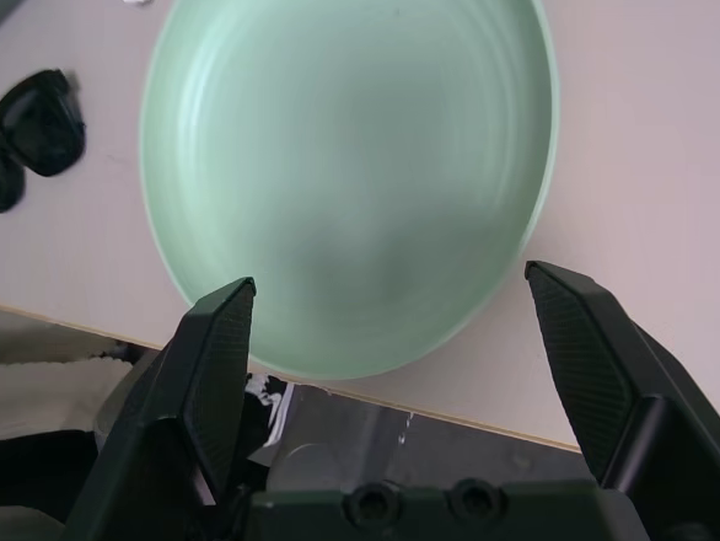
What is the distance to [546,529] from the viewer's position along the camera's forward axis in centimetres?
6.4

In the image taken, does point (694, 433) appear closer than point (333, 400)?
Yes

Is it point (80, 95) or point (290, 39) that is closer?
point (290, 39)

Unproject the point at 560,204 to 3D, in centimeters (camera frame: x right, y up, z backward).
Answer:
(7.4, 2.4, -17.8)

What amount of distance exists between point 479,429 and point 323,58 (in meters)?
0.178

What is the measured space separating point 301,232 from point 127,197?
13.1 centimetres

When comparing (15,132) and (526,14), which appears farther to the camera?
(15,132)

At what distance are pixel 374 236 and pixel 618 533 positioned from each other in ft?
0.533

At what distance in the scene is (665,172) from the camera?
6.36 inches

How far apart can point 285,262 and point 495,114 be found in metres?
0.118

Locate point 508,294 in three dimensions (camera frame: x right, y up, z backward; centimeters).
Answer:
(5.8, -0.9, -18.9)

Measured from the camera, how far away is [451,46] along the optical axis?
0.631 ft

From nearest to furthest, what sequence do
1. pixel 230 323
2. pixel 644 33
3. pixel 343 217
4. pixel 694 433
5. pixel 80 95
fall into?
pixel 694 433 < pixel 230 323 < pixel 644 33 < pixel 343 217 < pixel 80 95

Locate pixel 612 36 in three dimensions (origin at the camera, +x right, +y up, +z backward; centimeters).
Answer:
(8.7, 8.1, -16.6)

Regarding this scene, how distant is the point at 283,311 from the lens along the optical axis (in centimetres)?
24.0

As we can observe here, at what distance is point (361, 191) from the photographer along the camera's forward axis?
216mm

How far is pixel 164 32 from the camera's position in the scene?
0.236 m

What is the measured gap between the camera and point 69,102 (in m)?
0.310

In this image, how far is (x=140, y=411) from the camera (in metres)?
0.080

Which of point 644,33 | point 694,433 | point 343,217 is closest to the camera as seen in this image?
point 694,433

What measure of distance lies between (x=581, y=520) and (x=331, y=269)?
0.171 m

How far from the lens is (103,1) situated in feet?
0.941
